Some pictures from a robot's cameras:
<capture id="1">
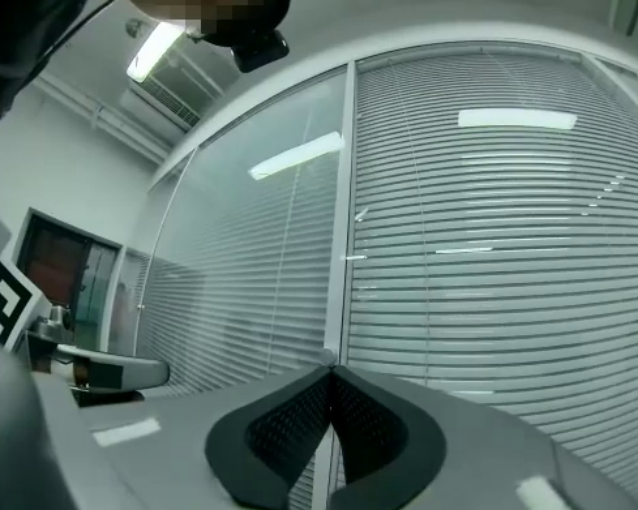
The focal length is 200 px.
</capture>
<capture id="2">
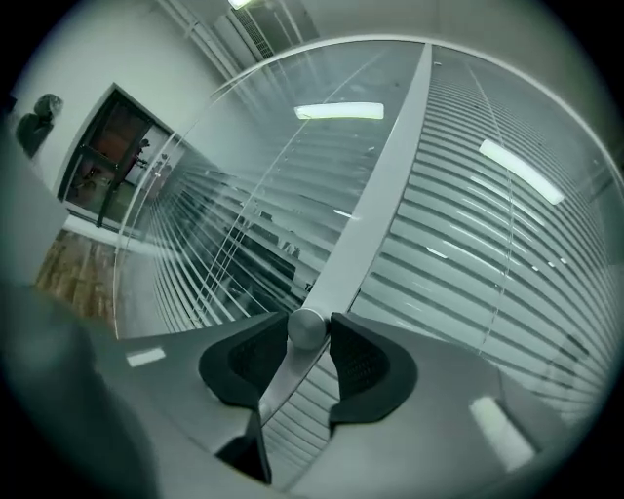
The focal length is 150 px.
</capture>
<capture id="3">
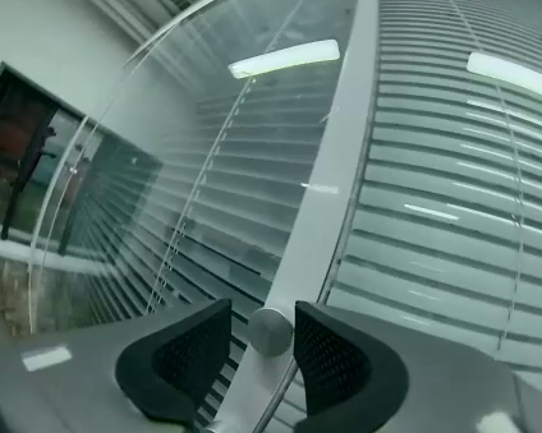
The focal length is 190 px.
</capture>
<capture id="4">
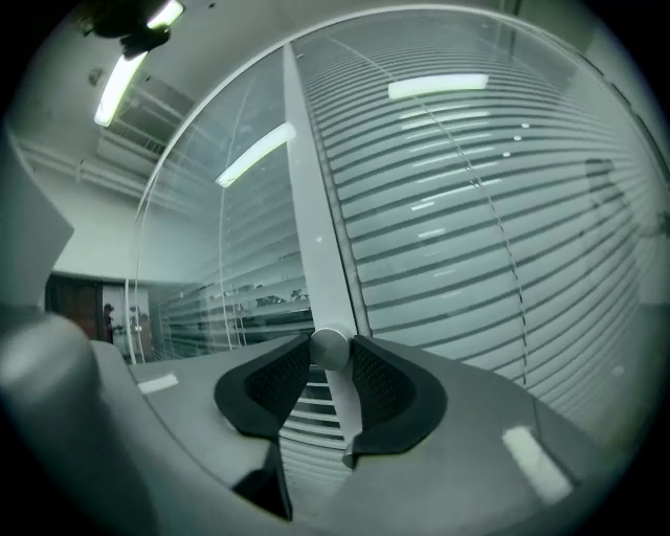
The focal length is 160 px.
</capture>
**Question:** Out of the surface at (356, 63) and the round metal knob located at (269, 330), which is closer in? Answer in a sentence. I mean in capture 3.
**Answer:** That would be the round metal knob located at (269, 330).

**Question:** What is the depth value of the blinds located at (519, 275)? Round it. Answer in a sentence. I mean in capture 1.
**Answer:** Its depth is about 24 cm.

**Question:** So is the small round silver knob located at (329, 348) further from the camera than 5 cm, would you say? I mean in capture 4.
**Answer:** Yep.

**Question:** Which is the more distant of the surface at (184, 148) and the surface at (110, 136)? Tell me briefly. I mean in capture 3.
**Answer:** Probably the surface at (110, 136).

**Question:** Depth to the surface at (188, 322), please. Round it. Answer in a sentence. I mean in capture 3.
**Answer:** Its depth is about 7 cm.

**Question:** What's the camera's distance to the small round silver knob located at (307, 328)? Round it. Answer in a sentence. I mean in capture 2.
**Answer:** I'd say 10 cm.

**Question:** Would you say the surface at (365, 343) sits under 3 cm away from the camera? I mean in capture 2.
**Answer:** Nope.

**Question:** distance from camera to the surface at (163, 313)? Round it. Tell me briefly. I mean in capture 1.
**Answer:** Looks like 76 cm.

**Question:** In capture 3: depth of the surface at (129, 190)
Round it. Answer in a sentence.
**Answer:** The surface at (129, 190) sits about 32 cm away.

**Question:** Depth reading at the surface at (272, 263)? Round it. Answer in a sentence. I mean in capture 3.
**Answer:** The surface at (272, 263) sits about 16 cm away.

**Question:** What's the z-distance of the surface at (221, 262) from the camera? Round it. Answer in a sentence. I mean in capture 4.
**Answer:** The camera is 21 cm from the surface at (221, 262).

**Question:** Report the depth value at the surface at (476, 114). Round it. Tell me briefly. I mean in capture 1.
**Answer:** Approximately 37 cm.

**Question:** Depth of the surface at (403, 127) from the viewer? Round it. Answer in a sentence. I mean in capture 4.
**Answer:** It's about 13 cm away.

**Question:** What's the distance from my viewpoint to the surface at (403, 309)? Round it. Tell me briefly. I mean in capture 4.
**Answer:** Maybe 11 cm.

